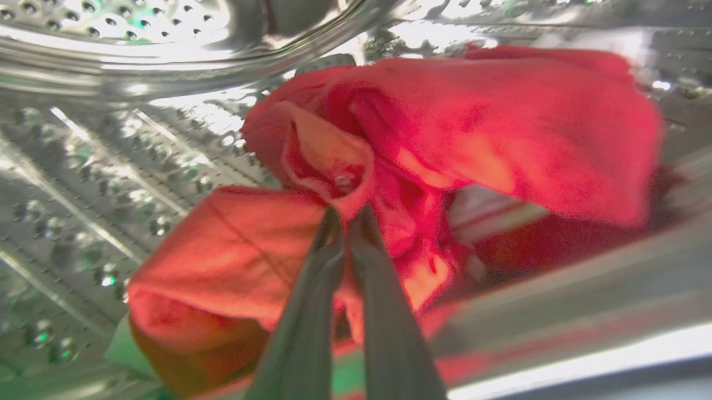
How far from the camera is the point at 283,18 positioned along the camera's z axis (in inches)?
10.08

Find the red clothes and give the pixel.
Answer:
(500, 121)

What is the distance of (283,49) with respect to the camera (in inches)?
10.60

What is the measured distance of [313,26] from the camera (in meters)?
0.271

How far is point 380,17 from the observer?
0.886ft

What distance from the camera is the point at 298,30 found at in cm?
26.8

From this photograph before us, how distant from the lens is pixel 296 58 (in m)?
0.273

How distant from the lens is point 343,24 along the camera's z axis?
27.6 centimetres
